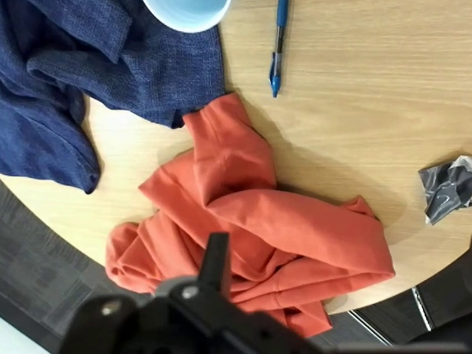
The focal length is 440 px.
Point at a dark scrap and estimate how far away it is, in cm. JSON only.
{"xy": [452, 187], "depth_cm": 51.6}
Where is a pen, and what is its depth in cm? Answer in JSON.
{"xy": [279, 38], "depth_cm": 50.6}
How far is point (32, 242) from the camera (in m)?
2.409
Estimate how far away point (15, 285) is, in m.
2.716
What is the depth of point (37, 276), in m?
2.582
